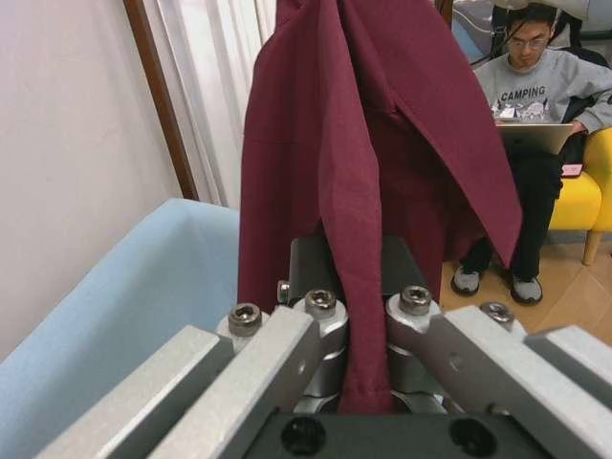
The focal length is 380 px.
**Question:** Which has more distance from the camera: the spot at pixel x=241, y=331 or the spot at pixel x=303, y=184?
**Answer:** the spot at pixel x=303, y=184

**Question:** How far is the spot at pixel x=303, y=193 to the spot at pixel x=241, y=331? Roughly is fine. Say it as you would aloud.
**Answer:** twelve centimetres

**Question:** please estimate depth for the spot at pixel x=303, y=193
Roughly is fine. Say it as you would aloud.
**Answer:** twenty-two centimetres

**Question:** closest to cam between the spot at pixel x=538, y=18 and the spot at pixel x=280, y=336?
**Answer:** the spot at pixel x=280, y=336

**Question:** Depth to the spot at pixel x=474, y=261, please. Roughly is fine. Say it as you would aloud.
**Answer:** one hundred eighty-three centimetres

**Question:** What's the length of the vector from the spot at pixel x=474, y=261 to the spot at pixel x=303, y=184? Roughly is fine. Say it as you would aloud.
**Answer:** one hundred eighty-two centimetres

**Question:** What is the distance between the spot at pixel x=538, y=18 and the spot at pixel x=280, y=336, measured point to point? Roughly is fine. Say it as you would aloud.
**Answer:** one hundred ninety-one centimetres

